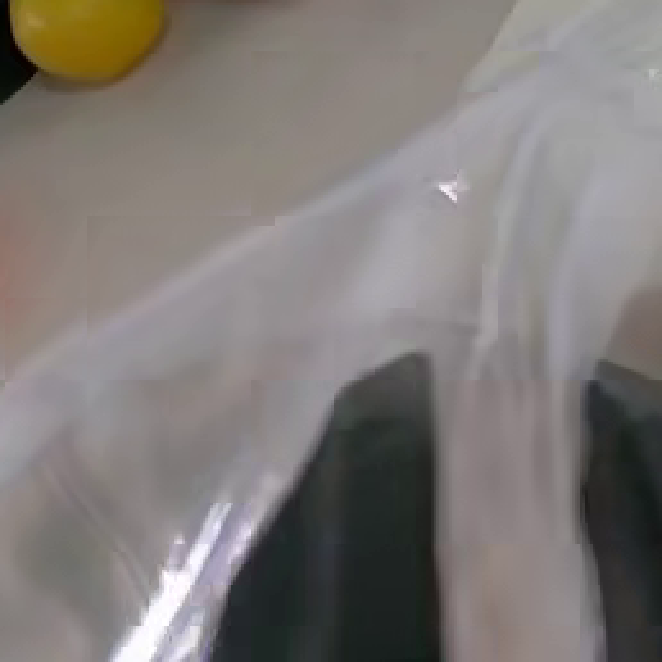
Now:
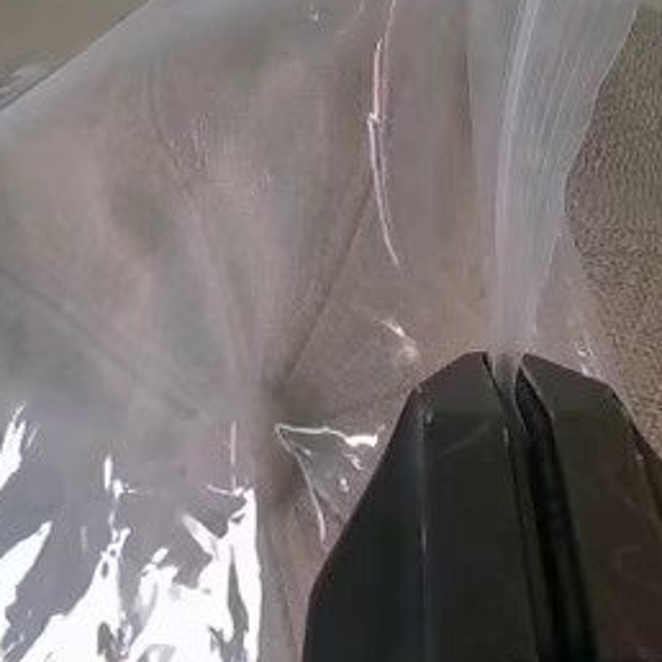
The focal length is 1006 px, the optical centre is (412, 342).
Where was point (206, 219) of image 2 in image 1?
hidden
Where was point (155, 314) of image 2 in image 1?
hidden
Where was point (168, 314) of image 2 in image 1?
hidden
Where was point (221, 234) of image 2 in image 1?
hidden
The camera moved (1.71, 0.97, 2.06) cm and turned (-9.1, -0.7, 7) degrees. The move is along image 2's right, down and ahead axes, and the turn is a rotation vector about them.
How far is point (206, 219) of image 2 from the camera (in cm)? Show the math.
Match in image 1: hidden, so can't triangulate
Depth by eye ≈ 14.3 cm
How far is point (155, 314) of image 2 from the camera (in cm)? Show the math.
Match in image 1: hidden, so can't triangulate
Depth by eye ≈ 14.1 cm
